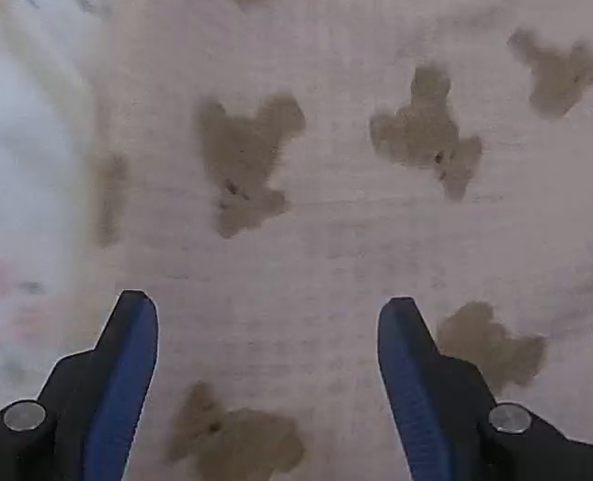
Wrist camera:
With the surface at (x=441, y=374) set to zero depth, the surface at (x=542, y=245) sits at 0.075 m.
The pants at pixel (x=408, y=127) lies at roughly 0.169 m from the camera.
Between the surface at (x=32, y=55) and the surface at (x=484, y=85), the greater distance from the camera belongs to the surface at (x=484, y=85).
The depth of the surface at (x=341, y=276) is 0.158 m.
